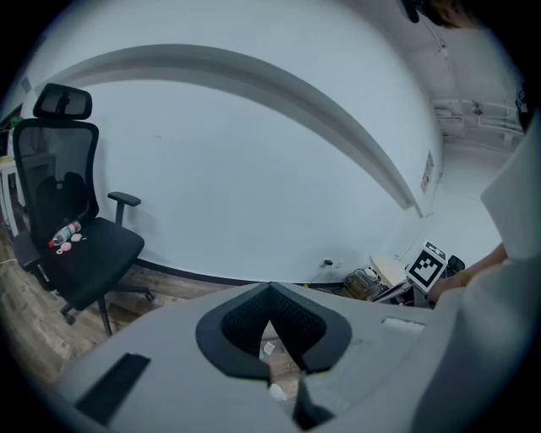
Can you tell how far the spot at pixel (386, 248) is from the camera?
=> 152.9 cm
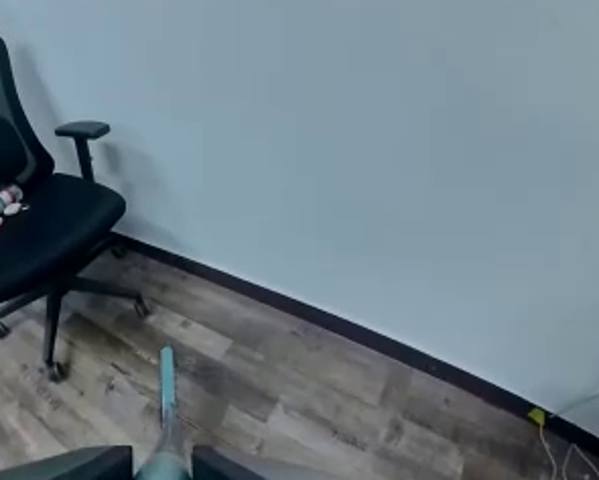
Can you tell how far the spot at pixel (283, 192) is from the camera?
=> 83.8 cm
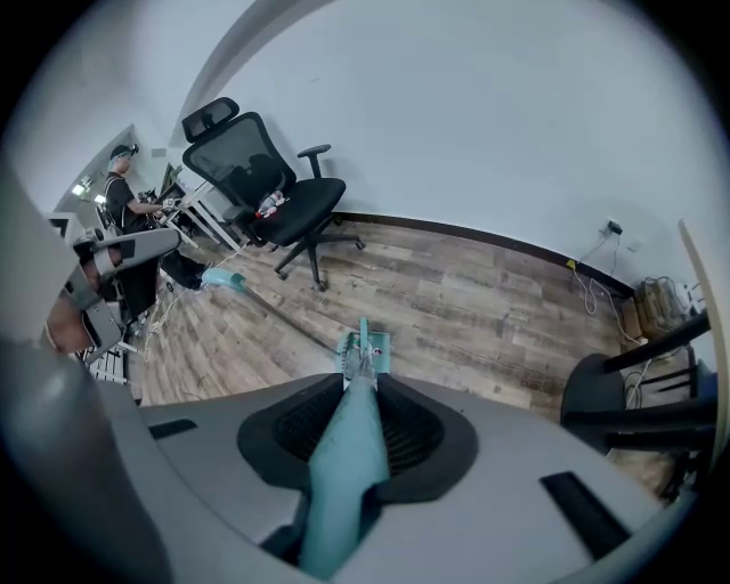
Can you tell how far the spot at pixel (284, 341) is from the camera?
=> 95.5 cm
